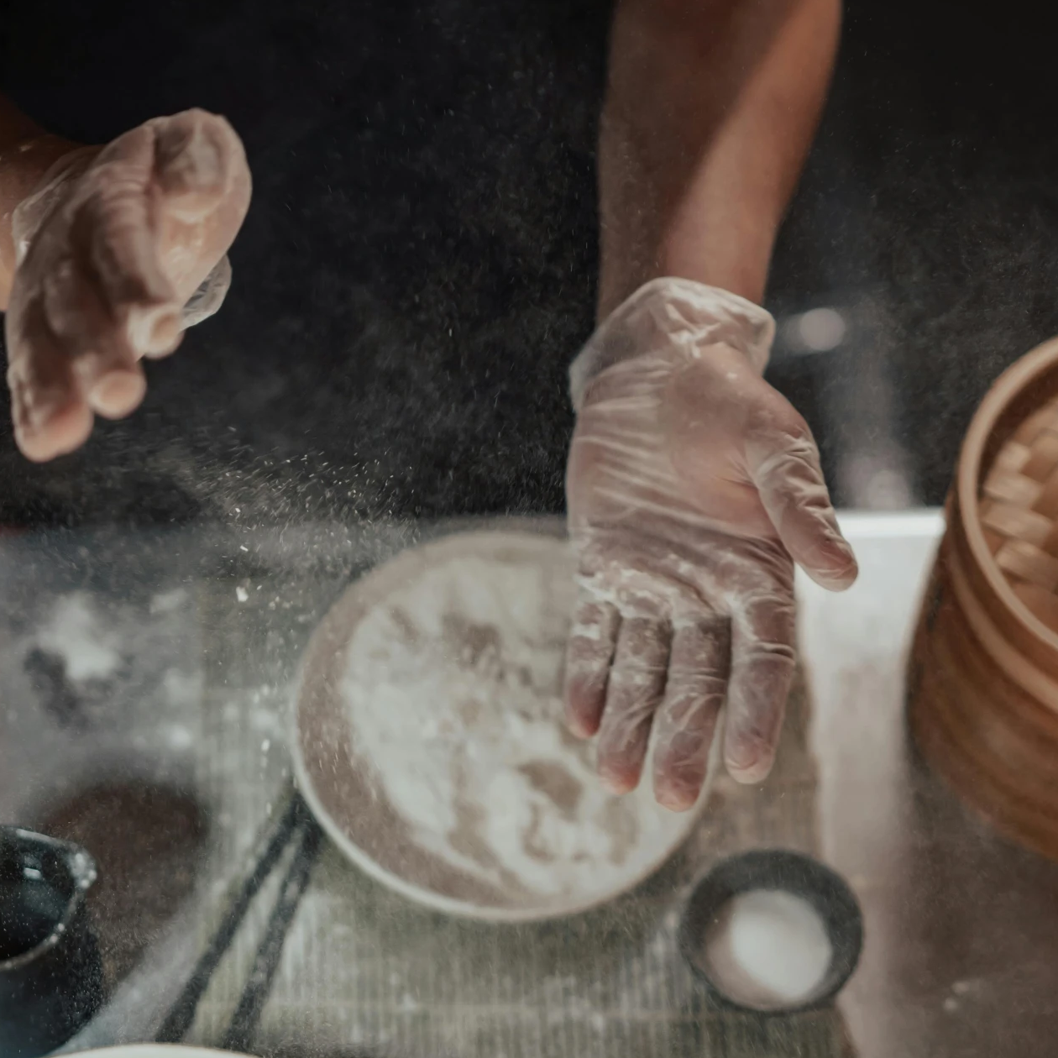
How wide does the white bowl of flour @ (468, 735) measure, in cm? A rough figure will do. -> 17 cm
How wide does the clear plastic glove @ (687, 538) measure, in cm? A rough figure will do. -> 12 cm
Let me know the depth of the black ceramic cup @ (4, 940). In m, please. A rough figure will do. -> 0.66 m
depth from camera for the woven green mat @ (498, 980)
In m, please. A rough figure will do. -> 0.69 m
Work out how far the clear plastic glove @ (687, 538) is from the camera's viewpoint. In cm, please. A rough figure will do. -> 75 cm
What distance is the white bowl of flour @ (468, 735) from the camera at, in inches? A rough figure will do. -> 29 in
